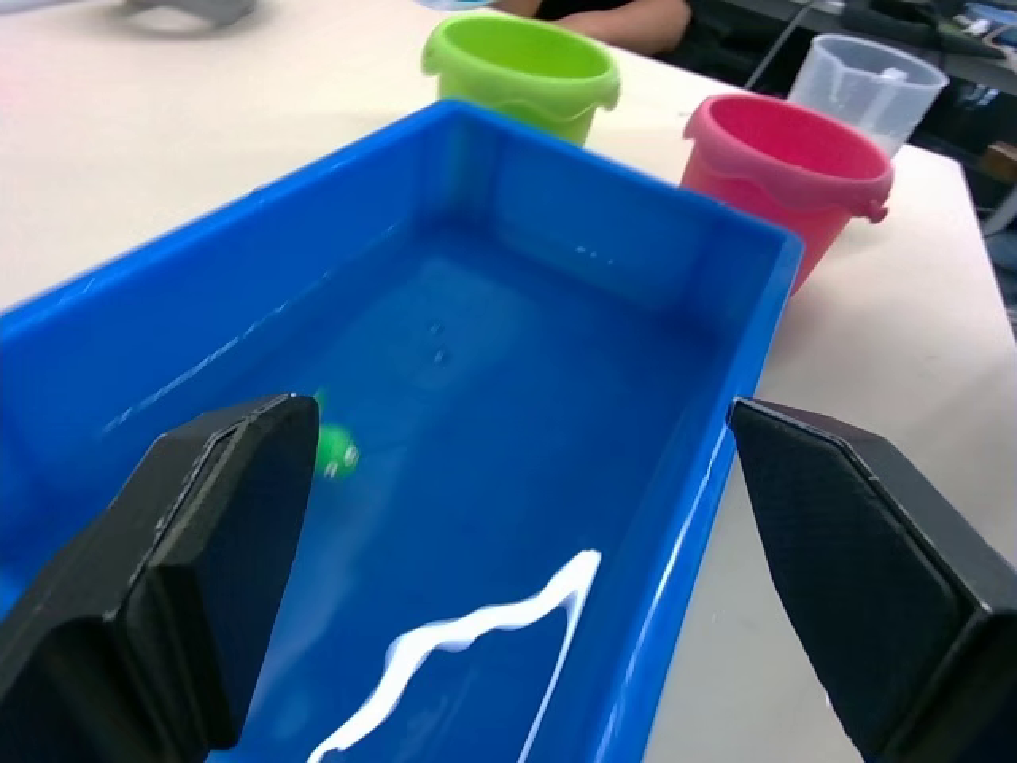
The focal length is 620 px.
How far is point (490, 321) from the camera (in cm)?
29.3
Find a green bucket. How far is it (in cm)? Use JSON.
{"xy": [566, 67], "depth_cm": 38.9}
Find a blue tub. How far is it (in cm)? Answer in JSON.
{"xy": [531, 325], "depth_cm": 29.8}
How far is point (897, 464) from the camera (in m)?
0.069
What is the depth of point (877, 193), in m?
0.298
